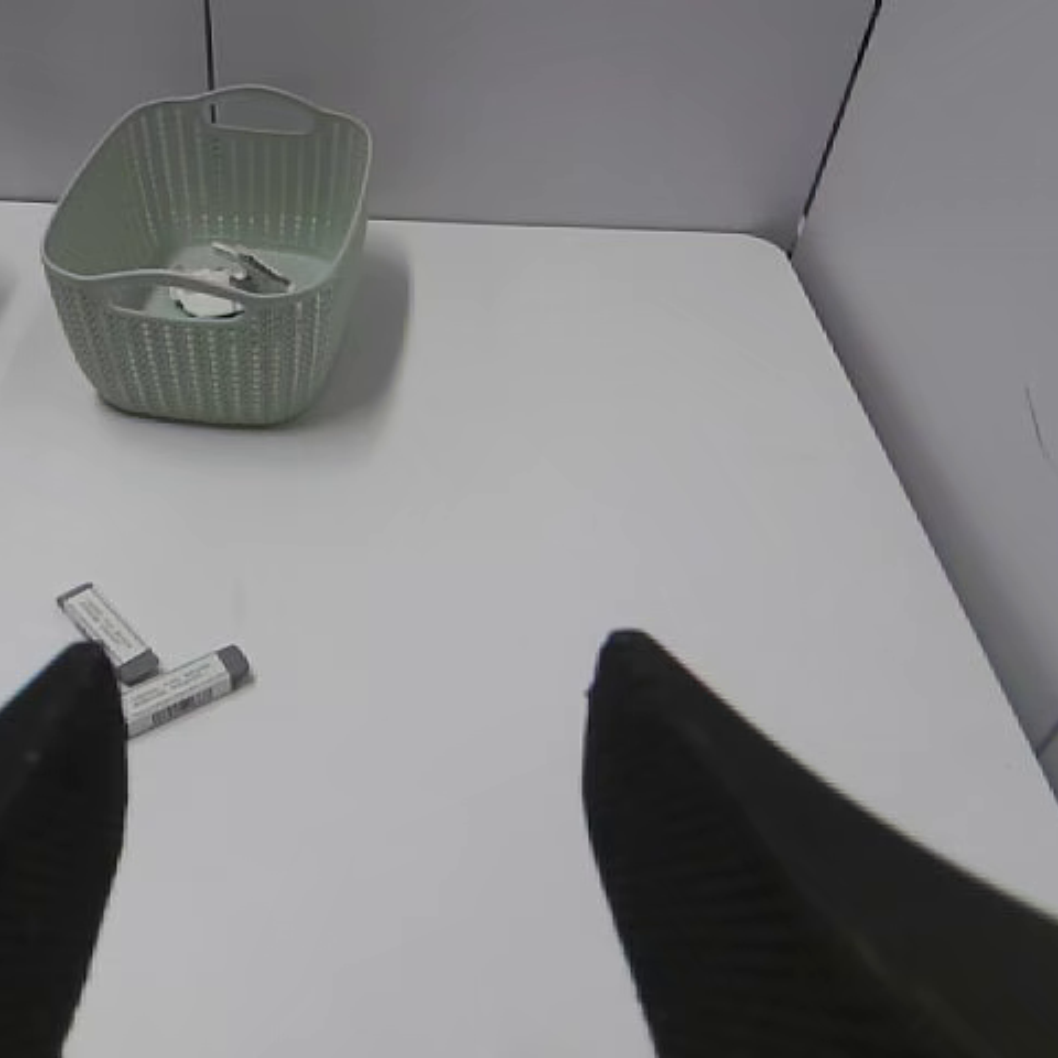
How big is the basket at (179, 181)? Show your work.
Real size ~ 15.4 cm
Edge pixels: (48, 226), (355, 274)
Size in pixels = sqrt((355 - 48)**2 + (274 - 226)**2) = 311 px
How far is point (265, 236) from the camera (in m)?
0.684
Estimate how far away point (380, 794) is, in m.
0.408
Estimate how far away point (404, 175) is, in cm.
71.6
